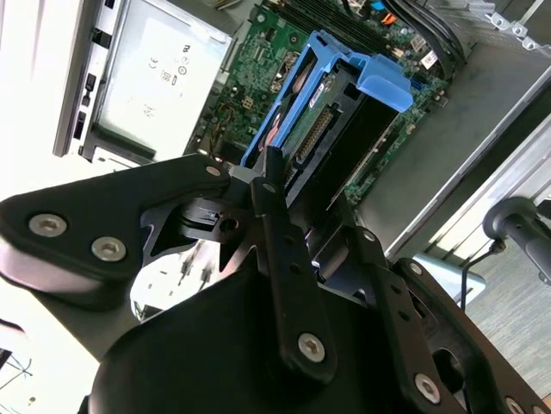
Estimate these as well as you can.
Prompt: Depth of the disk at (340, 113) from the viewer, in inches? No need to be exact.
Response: The camera is 5 inches from the disk at (340, 113).

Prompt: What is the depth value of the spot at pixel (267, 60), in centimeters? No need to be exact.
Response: Estimated at 40 centimeters.

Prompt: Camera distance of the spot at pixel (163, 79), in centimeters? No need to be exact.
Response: Roughly 28 centimeters.

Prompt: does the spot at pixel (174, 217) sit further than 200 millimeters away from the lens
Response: Nope.

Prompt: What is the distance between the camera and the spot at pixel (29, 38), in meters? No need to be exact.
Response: Around 0.40 meters.

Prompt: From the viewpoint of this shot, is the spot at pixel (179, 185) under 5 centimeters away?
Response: Nope.

